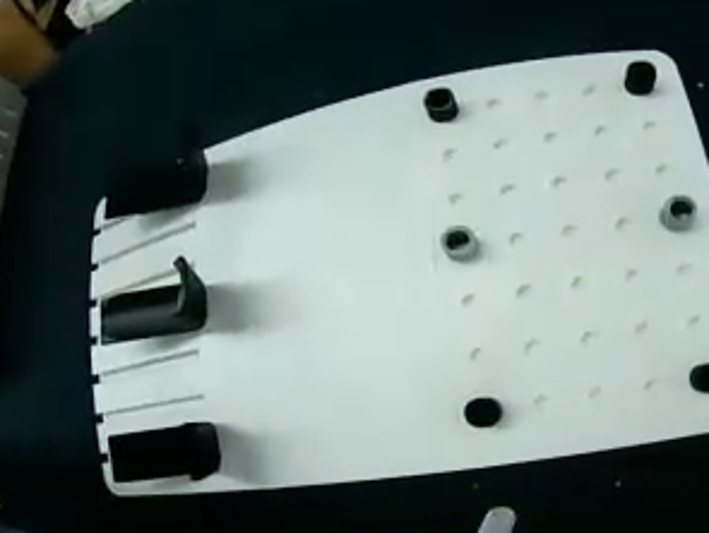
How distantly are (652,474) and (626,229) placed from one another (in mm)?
92

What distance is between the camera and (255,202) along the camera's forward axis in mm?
224

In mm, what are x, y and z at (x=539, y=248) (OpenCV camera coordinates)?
(66, -8, 174)

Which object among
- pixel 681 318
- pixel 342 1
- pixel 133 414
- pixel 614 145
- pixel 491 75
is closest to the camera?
pixel 681 318

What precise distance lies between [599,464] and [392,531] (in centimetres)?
8.4

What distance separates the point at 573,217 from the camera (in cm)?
17.2

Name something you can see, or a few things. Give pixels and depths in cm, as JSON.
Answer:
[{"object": "black stands", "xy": [152, 303], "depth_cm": 20.3}, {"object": "white board", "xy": [582, 325], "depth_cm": 16.2}]

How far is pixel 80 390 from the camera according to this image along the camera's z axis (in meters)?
0.26

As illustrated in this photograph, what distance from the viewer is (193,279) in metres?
0.20

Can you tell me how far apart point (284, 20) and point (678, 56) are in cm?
20.1

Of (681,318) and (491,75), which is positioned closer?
(681,318)

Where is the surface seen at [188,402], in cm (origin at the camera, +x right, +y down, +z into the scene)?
(-7.8, 5.7, 21.7)

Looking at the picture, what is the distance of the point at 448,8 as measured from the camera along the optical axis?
0.23 meters

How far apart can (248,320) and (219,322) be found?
0.051ft

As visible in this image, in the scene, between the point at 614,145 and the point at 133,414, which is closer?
the point at 614,145

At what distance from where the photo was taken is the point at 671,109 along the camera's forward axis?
6.63 inches

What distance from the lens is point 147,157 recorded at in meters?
0.28

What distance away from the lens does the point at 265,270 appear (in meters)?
0.21
